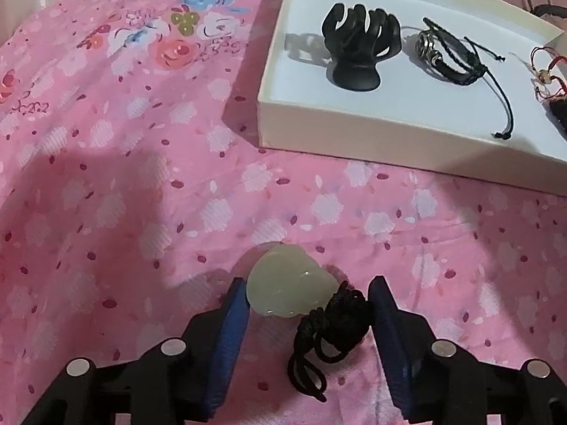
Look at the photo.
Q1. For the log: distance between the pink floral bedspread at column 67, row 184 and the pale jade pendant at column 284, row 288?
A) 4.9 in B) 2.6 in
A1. A

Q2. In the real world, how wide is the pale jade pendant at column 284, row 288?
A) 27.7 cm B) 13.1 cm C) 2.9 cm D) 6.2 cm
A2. C

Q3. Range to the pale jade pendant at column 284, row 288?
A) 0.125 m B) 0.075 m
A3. A

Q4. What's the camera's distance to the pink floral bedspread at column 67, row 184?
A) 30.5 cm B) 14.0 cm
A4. B

